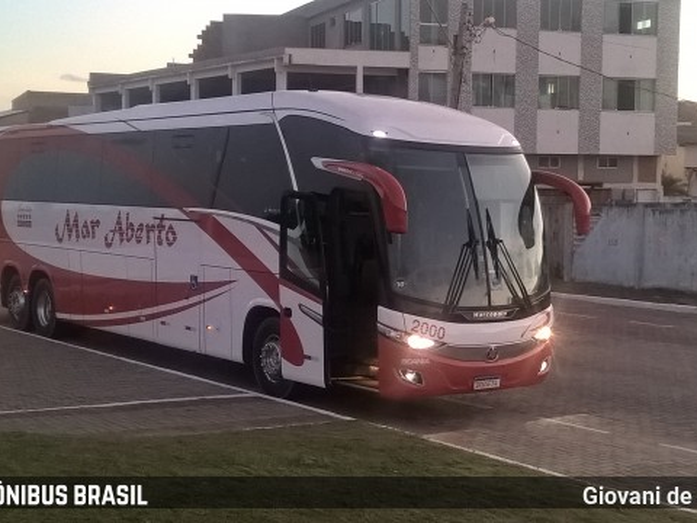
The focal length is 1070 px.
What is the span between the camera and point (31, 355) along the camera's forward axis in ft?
51.2

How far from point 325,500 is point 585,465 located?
3.20 m

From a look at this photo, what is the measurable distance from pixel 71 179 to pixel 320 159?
22.2ft

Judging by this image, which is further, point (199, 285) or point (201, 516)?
point (199, 285)

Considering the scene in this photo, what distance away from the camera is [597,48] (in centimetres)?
5285

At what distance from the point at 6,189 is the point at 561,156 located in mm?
38867

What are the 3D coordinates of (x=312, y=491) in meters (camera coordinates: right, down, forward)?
(-0.24, 1.55, 7.22)

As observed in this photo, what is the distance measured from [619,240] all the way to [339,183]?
62.1 ft

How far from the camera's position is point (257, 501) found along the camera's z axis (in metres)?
6.84

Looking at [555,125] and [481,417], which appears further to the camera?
[555,125]

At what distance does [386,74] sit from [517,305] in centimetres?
4012

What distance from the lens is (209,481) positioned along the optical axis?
732cm

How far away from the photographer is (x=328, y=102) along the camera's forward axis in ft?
39.0

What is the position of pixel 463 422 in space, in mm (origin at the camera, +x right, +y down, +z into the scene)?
(1233, 1714, 11389)

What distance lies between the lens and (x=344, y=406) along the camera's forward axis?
1226 centimetres

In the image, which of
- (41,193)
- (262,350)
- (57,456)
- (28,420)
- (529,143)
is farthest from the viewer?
(529,143)

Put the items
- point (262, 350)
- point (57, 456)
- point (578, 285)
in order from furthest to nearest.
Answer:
point (578, 285) > point (262, 350) > point (57, 456)

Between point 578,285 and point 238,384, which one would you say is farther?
point 578,285

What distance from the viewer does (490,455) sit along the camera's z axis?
9.46 meters

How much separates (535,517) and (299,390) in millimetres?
5753

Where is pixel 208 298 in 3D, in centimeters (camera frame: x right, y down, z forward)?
(-179, 47, 1374)

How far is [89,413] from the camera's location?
11.3 m

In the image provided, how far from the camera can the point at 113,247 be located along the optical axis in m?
15.9
